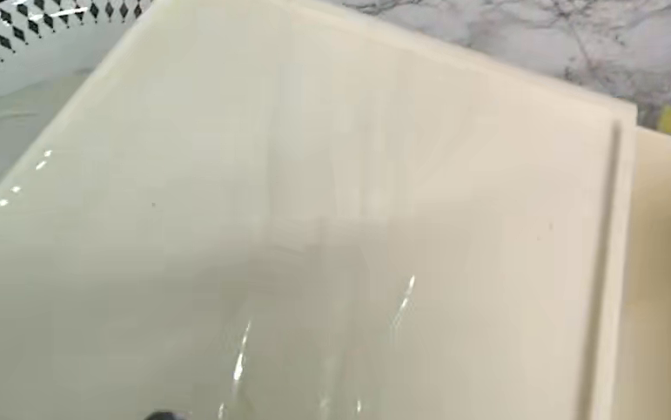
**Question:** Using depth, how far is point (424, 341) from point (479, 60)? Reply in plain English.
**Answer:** Looks like 10.9 cm.

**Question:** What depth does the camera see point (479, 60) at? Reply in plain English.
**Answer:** That's 22.8 cm.

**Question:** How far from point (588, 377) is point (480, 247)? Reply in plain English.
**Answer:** Straight line: 4.9 cm.

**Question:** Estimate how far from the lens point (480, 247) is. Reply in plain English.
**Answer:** 19.5 cm.

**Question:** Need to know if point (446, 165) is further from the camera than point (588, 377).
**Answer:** Yes.

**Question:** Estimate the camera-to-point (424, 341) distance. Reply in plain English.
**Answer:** 18.2 cm from the camera.

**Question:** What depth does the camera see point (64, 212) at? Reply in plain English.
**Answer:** About 19.7 cm.

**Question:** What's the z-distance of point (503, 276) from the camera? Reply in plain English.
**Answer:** Roughly 19.0 cm.

